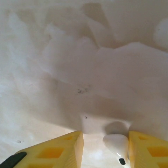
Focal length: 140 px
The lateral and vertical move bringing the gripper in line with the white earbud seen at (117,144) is 8 mm to the right and 2 mm down.
